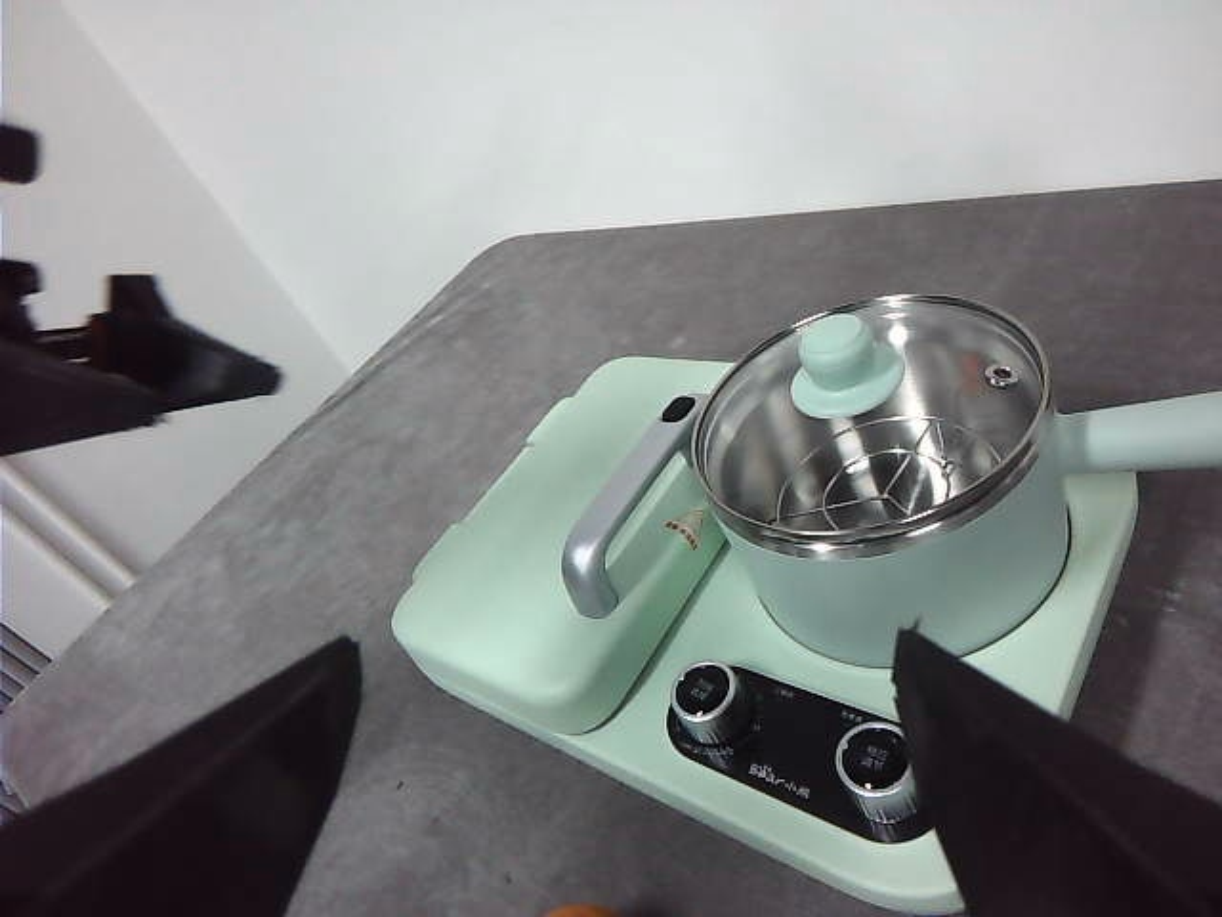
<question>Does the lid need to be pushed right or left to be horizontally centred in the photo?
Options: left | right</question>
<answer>left</answer>
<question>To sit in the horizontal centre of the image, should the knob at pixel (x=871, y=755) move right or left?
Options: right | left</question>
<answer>left</answer>
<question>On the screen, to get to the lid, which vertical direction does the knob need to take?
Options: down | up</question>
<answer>up</answer>
